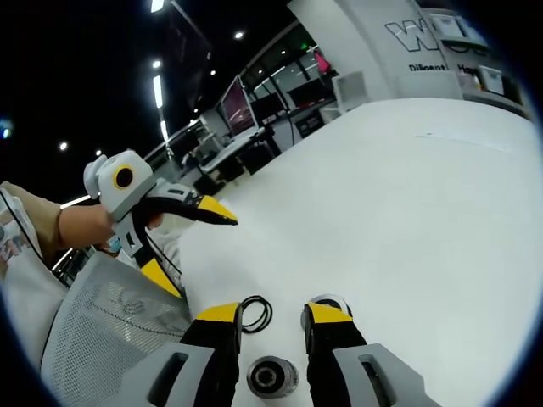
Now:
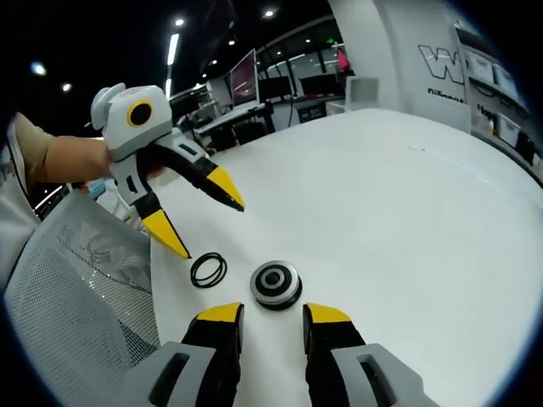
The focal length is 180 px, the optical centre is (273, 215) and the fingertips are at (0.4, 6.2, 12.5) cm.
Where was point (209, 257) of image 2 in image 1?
[251, 301]
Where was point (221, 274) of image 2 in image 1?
[267, 317]
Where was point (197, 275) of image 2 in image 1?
[243, 322]
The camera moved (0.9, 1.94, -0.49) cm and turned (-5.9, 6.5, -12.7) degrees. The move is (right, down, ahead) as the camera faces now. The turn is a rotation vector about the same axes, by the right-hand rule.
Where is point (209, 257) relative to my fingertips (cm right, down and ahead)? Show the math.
Match in image 1: (251, 301)
Lens distortion: too large to triangulate
Depth ≈ 20.3 cm
Right of the camera ≈ -7.8 cm
Down from the camera ≈ 5.1 cm
From the fingertips = (right, down, depth) - fingertips = (-7.8, 5.1, 20.3) - (0.4, 6.2, 12.5) = (-8.2, -1.1, 7.8) cm
Between the fingers? no
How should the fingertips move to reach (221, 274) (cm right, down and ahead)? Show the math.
Match in image 1: (267, 317)
Lens distortion: too large to triangulate
Depth ≈ 18.1 cm
Right of the camera ≈ -5.7 cm
Down from the camera ≈ 6.4 cm
From the fingertips = (right, down, depth) - fingertips = (-5.7, 6.4, 18.1) - (0.4, 6.2, 12.5) = (-6.1, 0.2, 5.6) cm
Between the fingers? no
